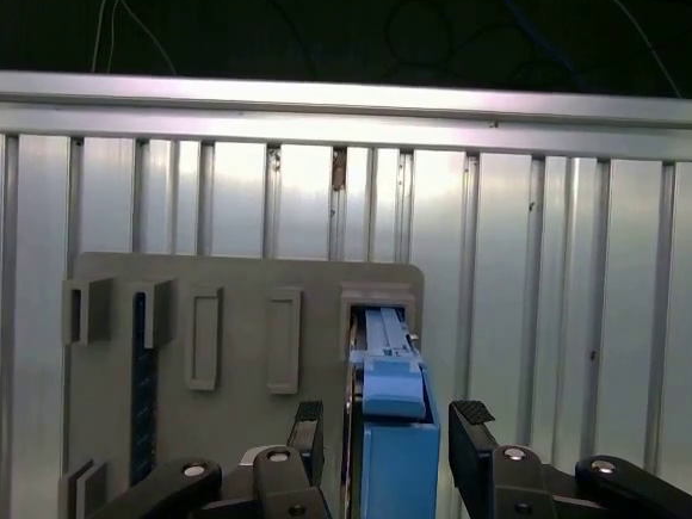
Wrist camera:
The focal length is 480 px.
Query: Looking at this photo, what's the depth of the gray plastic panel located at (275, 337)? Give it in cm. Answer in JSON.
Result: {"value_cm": 27.3}
